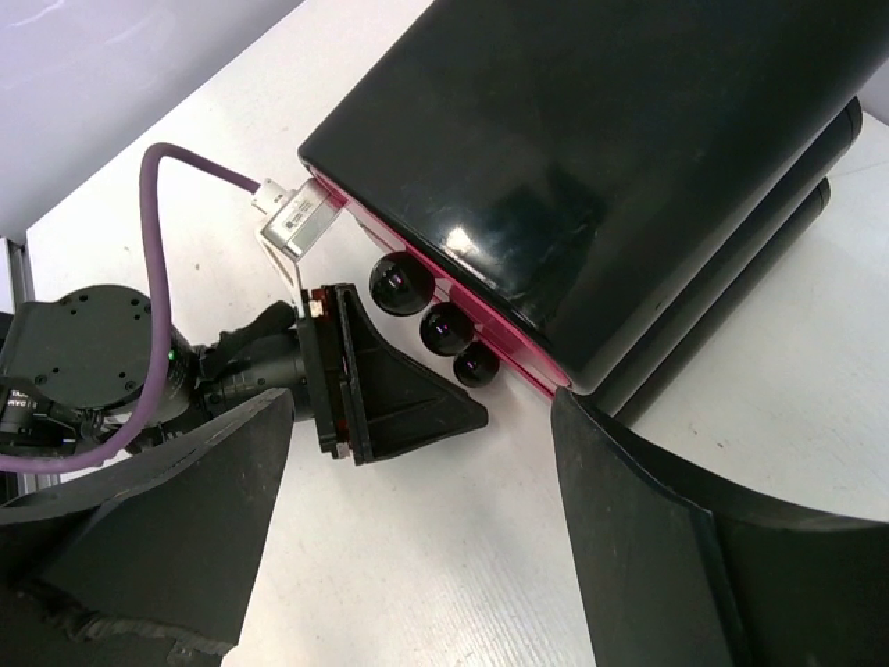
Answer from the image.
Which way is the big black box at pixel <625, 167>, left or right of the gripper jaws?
right
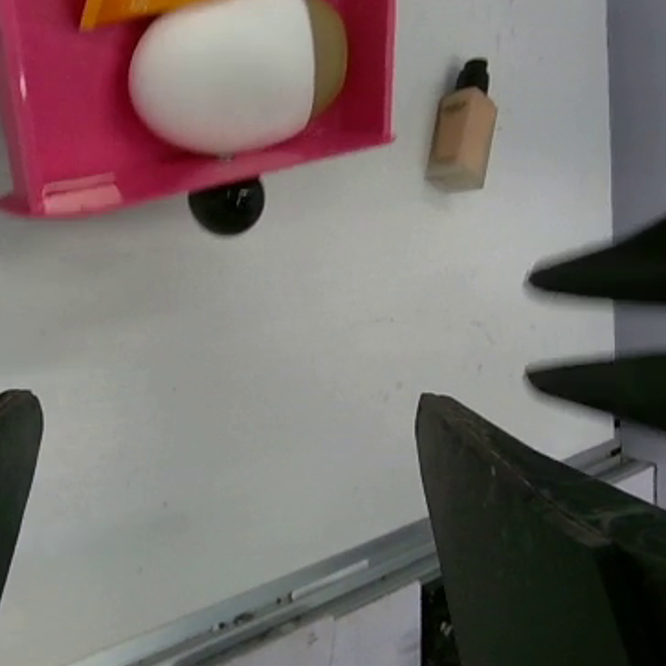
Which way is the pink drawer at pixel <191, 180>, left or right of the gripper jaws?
left
